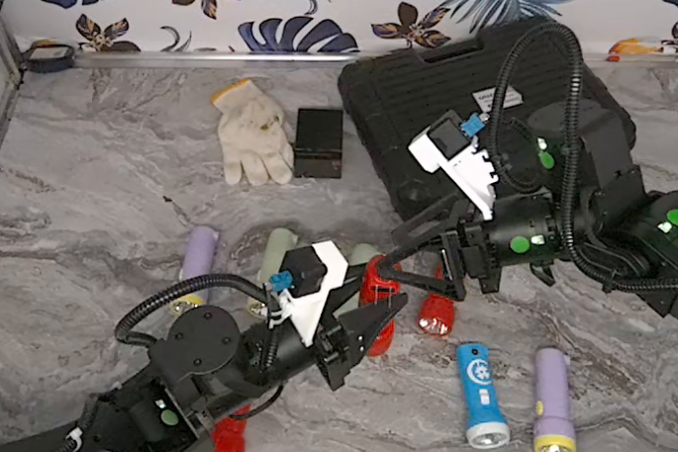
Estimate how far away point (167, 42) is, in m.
1.278
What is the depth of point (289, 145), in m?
1.087
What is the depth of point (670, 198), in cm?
57.4
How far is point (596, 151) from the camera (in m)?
0.553
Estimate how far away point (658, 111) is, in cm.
117.4
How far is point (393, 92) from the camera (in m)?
1.103
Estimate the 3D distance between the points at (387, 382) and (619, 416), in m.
0.275
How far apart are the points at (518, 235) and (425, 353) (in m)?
0.362
